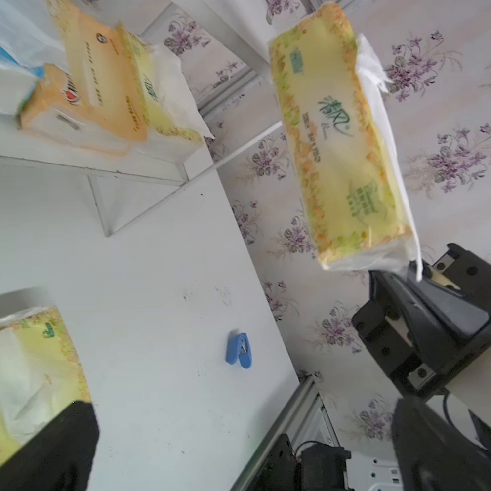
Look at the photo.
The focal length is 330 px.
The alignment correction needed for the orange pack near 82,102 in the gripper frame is 13cm left and 5cm up.
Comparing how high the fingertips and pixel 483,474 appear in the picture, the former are higher.
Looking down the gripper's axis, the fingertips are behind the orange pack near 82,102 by 22cm.
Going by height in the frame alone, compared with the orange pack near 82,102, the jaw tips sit lower.
